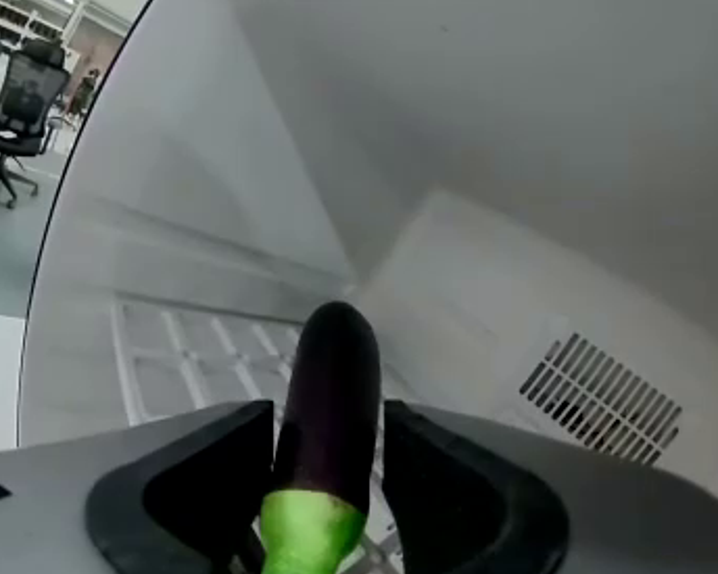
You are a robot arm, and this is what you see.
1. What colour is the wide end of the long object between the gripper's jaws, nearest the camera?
That end is bright green.
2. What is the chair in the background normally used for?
It is normally used for sitting on, such as at a desk.
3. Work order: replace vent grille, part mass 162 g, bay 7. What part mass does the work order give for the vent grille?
The work order gives a part mass of 162 g.
4. How far is the vent grille near (x=600, y=395) from the surface at (x=178, y=228)?
9.0 inches
5. I need the actual distance from the surface at (x=610, y=287) to the spot near (x=184, y=341), not the on-screen one.
8.6 inches
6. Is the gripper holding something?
Yes, it is.
7. Distance of the vent grille near (x=600, y=395) from the lens?
5.8 inches
